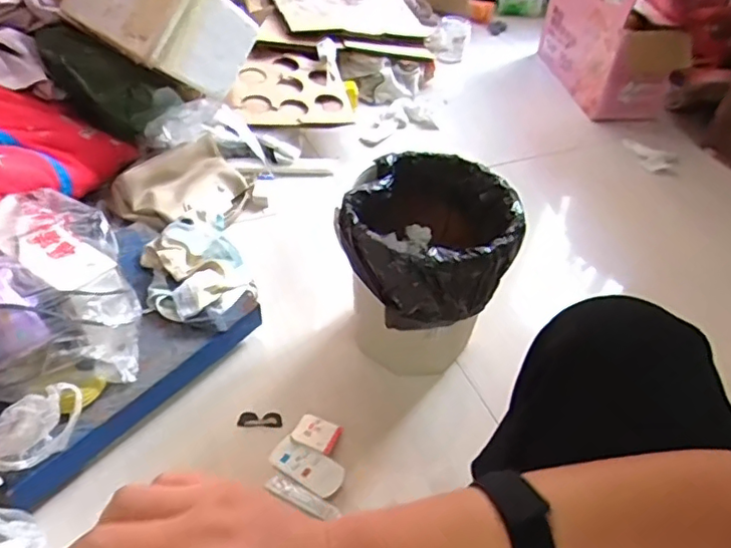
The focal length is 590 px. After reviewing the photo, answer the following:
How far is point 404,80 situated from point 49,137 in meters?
0.868

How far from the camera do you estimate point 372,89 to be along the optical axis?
1.516 meters

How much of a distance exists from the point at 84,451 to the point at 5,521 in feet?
0.364

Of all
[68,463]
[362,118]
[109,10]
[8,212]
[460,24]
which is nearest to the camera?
[68,463]

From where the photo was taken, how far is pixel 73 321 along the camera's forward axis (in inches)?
28.14

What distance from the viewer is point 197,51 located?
3.319 ft

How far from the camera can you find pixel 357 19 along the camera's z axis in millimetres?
1525

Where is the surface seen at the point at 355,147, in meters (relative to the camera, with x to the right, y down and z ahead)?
(-0.022, -0.290, 1.343)

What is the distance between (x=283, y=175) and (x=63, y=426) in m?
0.698

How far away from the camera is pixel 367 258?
0.751 m

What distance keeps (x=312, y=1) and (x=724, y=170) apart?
3.460ft

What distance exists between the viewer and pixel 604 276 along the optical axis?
1.808 meters

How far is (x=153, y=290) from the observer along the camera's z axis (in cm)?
89.4

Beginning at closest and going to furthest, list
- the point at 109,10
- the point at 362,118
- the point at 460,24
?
1. the point at 109,10
2. the point at 362,118
3. the point at 460,24

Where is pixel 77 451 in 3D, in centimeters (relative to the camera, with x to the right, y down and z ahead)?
(-36.3, 22.4, 74.1)

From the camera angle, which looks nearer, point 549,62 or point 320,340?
point 320,340

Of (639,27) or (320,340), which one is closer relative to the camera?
(320,340)

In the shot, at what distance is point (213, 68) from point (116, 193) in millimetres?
283

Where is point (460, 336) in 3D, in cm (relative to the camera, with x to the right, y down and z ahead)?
(14.7, 9.7, 91.1)

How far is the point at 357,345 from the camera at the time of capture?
944 mm

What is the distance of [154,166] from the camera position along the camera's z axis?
108.8 cm

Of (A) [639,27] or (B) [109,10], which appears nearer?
(B) [109,10]

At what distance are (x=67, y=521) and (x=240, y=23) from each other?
0.831 metres
